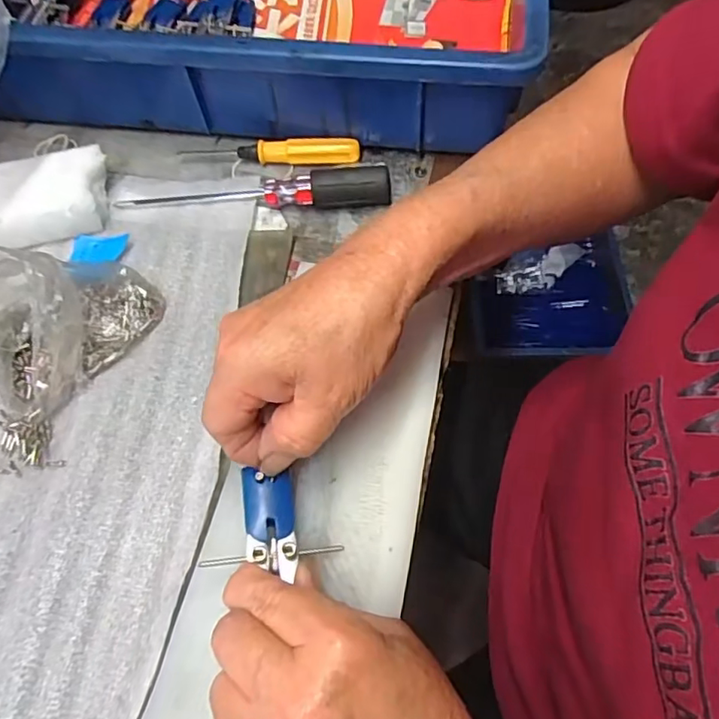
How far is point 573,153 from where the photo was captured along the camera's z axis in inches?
9.95

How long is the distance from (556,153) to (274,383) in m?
0.164

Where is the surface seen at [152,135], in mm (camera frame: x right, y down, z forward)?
(-151, -163, 413)

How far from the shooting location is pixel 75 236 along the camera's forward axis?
1.162 ft

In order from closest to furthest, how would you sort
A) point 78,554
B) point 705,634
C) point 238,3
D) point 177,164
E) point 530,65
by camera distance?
point 705,634
point 78,554
point 530,65
point 177,164
point 238,3

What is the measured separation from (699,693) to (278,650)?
134 mm

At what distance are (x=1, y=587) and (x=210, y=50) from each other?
0.994 ft

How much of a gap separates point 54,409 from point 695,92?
1.081 ft

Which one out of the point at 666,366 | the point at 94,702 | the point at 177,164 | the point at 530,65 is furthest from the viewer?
the point at 177,164

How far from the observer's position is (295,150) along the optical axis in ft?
1.250

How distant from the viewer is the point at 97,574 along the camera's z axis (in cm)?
25.4

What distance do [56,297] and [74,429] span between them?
68 millimetres

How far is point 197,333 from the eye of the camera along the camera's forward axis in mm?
317

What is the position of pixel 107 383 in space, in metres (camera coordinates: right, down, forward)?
(-0.136, 0.013, 0.304)

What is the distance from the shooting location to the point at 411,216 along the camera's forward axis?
0.753ft

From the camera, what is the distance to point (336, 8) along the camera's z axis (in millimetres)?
470

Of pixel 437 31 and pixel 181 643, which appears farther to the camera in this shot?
pixel 437 31

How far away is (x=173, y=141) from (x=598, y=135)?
0.293 m

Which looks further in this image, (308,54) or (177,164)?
(177,164)

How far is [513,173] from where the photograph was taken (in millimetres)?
248

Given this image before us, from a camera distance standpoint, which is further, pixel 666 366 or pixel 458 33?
pixel 458 33

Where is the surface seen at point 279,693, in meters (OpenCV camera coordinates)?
(-0.025, 0.106, 0.174)

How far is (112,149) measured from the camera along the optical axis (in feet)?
1.340
